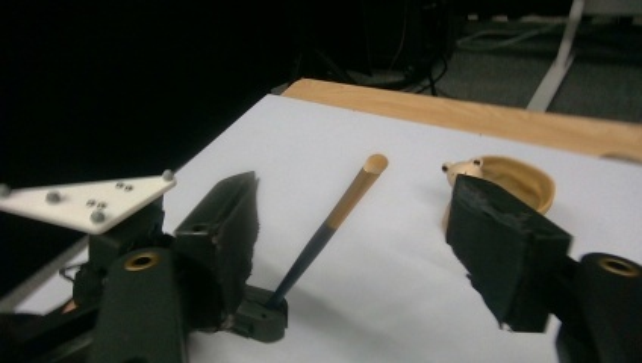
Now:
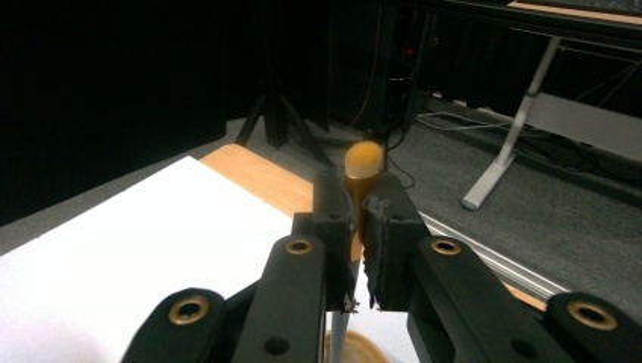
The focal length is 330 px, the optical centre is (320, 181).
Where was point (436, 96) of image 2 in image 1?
[472, 18]
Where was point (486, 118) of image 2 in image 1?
[534, 25]
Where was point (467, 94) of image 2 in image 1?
[506, 7]
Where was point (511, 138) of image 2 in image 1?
[569, 34]
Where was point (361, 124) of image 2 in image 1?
[400, 63]
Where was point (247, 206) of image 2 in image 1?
[340, 116]
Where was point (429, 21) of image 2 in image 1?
out of view
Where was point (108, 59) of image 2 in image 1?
[160, 46]
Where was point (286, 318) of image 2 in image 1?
on the gripper
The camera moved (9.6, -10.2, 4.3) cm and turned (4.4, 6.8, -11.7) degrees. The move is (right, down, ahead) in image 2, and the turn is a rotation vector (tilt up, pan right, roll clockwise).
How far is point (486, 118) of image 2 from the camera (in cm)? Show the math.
In image 1: (534, 25)
Lens distortion: small
With the camera's turn undone = (534, 25) rotated by (-4.4, -6.8, 11.7) degrees = (499, 102)
Parallax in y = 102 - 118 = -16 px
Pixels from centre = 102 - 181 = -79 px
Depth = (focal length · move down - pixels from centre · move ahead) / parallax = (330 · (-10.2) - (-79) · 4.3) / (-16) = (-3366 - (-339.7)) / (-16) = -3026.3 / (-16) = 189.1 cm
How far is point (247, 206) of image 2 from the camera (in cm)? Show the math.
In image 1: (340, 116)
Lens distortion: small
With the camera's turn undone = (340, 116) rotated by (-4.4, -6.8, 11.7) degrees = (311, 143)
Parallax in x = 311 - 247 = 64 px
Pixels from centre = 311 - 320 = -9 px
Depth = (focal length · move right - pixels from centre · move ahead) / parallax = (330 · 9.6 - (-9) · 4.3) / 64 = (3168 - (-38.7)) / 64 = 3206.7 / 64 = 50.1 cm
